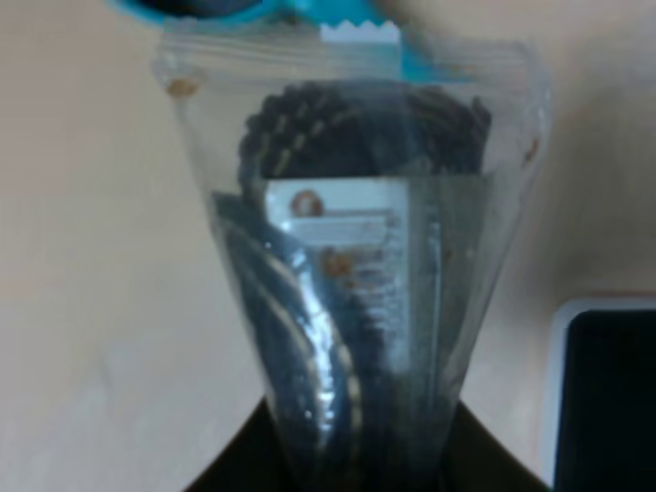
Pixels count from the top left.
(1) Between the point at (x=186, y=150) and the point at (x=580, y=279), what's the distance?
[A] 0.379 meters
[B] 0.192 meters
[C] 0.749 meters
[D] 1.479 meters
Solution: B
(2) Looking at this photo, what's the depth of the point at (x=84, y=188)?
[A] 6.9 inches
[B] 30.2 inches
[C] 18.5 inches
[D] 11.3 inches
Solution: D
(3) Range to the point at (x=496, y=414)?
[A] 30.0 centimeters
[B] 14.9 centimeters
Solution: A
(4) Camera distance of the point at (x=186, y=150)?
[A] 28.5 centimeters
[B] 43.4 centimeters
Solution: A
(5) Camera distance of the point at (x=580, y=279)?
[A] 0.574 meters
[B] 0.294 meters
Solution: B
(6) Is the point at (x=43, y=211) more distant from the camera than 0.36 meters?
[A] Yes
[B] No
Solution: B
